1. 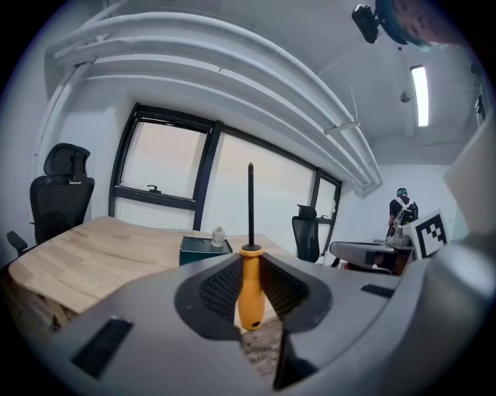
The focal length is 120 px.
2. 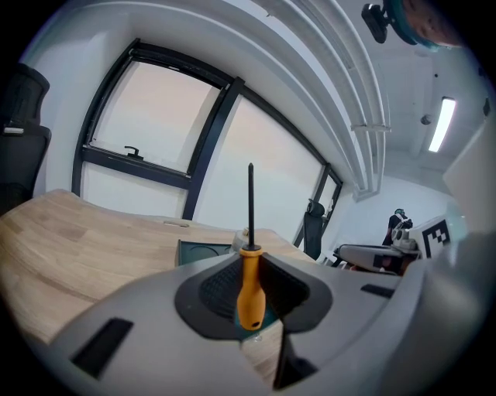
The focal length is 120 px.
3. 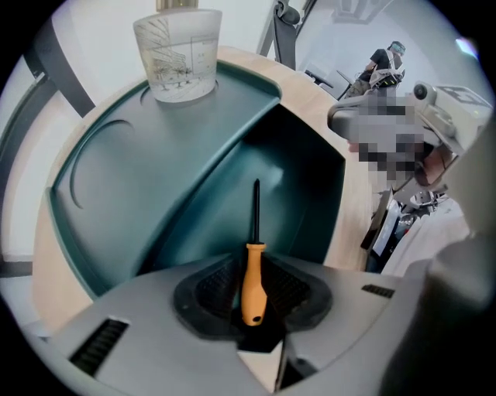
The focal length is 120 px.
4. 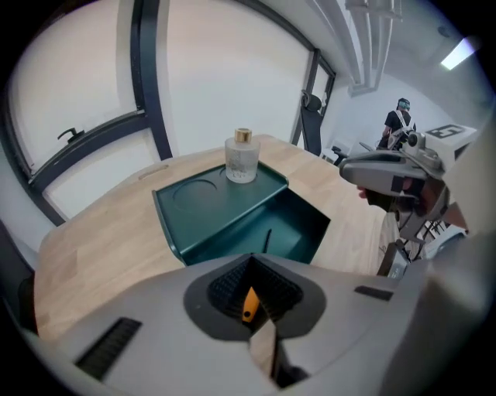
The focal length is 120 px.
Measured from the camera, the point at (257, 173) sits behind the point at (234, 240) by 4.4 cm.
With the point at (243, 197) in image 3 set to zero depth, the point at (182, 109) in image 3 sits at -6.1 cm.
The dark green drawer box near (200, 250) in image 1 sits 45.9 cm from the camera.
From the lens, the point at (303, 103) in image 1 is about 80.3 cm away.
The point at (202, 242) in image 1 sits 54.0 cm from the camera.
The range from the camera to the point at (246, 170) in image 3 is 14.5 cm.
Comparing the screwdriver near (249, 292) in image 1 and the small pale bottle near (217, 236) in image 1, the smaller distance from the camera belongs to the screwdriver.
